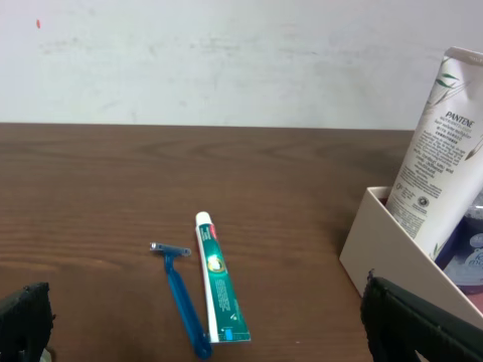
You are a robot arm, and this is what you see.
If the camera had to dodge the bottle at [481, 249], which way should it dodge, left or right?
Left.

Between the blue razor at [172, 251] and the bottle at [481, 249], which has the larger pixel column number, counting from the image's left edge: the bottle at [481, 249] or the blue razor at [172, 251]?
The bottle.

